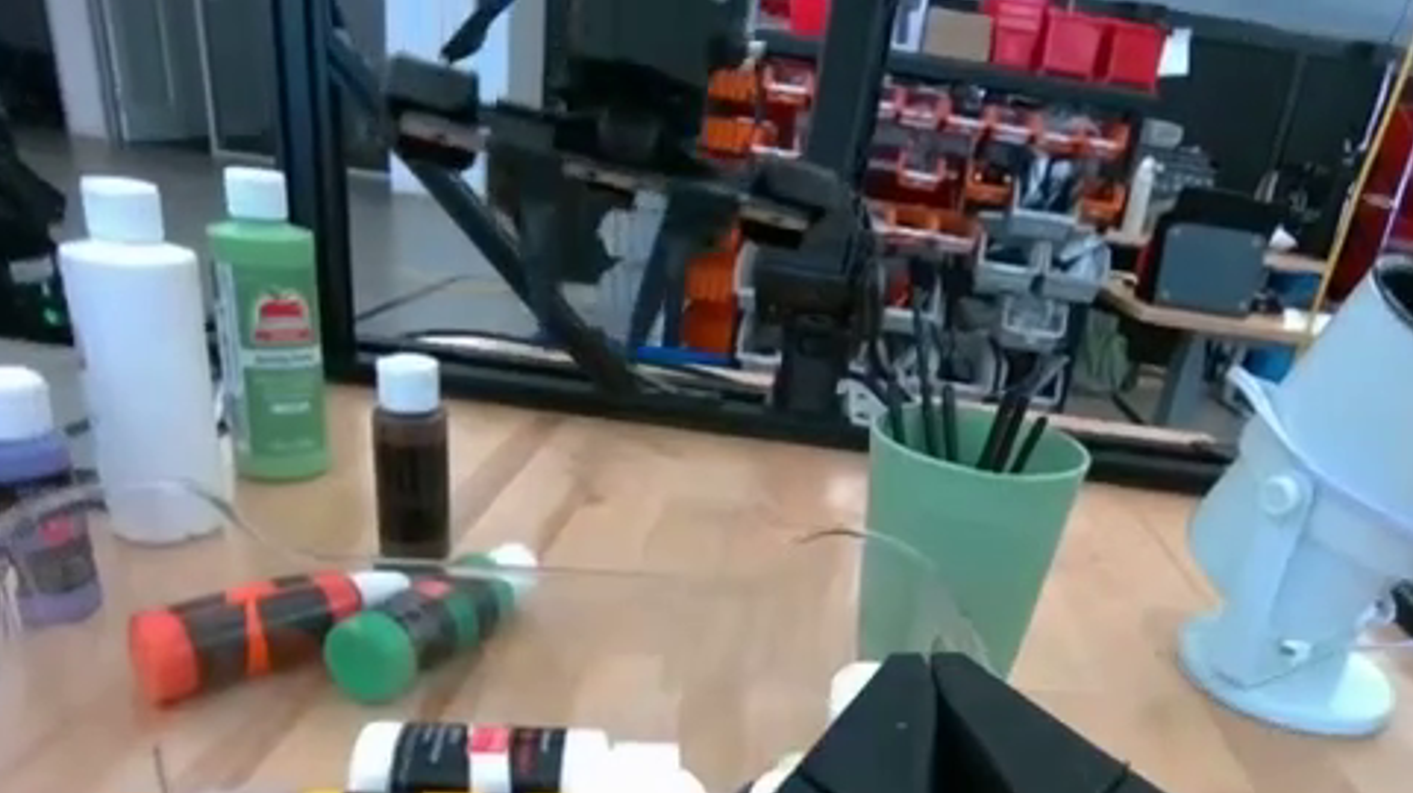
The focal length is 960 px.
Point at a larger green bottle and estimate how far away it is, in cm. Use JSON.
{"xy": [259, 245], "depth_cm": 47.7}
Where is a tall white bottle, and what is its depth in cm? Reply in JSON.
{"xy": [130, 274], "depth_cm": 40.0}
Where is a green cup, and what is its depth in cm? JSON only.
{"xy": [979, 518], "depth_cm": 34.1}
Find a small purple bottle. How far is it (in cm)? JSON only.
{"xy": [13, 447], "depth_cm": 35.3}
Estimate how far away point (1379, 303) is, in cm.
36.7
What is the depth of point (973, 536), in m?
0.345
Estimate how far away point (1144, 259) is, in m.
2.022
